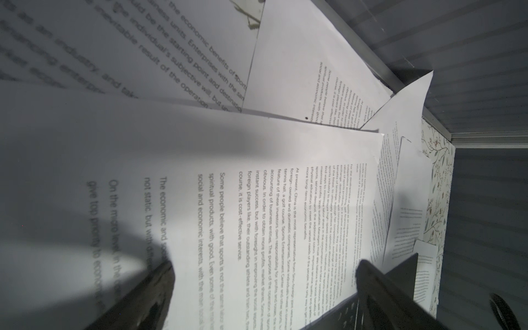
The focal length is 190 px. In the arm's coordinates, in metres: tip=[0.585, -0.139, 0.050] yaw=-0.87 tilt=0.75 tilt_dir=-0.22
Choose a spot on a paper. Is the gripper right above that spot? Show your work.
Paper: at (312, 81)
Spot straight below the gripper: (234, 248)
Gap right in the image ≈ 0.069 m
Gap up in the image ≈ 0.112 m
Image right, in the arm's axes = (cos(yaw), sin(yaw)) = (cos(-0.87), sin(-0.87)) = (0.645, -0.764)
Image up, in the arm's axes = (-sin(yaw), cos(yaw)) = (0.764, 0.645)
Move = gap right * image right + gap up * image up = 0.069 * (0.645, -0.764) + 0.112 * (0.764, 0.645) = (0.130, 0.020) m
Goal = tip + move = (0.585, -0.139) + (0.130, 0.020) = (0.715, -0.119) m
Length of the move = sqrt(0.130^2 + 0.020^2) = 0.132 m
Lined up (within 0.02 m)? 0.132 >= 0.02, so no
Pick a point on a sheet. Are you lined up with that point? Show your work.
Sheet: at (415, 167)
Spot straight below the gripper: (234, 248)
Gap right in the image ≈ 0.361 m
Gap up in the image ≈ 0.036 m
Image right, in the arm's axes = (cos(yaw), sin(yaw)) = (cos(-0.87), sin(-0.87)) = (0.645, -0.764)
Image up, in the arm's axes = (-sin(yaw), cos(yaw)) = (0.764, 0.645)
Move = gap right * image right + gap up * image up = 0.361 * (0.645, -0.764) + 0.036 * (0.764, 0.645) = (0.260, -0.253) m
Goal = tip + move = (0.585, -0.139) + (0.260, -0.253) = (0.845, -0.392) m
Length of the move = sqrt(0.260^2 + (-0.253)^2) = 0.363 m
Lined up (within 0.02 m)? 0.363 >= 0.02, so no
